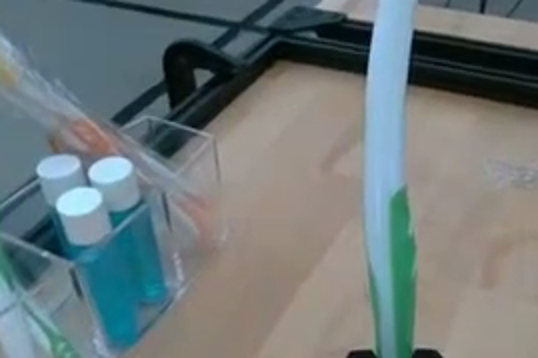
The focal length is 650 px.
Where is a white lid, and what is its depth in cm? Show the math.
Pixel: (111, 175)
Edges: (107, 159), (121, 209)
Size in the image = √((121 - 107)² + (209 - 159)²) = 52 px
Actual size ≈ 2.8 cm
Distance from the camera = focal length × actual size / size in the image = 650 × 2.8 / 52 = 35.0 cm
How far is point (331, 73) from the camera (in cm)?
60.5
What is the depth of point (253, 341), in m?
0.371
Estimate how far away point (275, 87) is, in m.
0.587
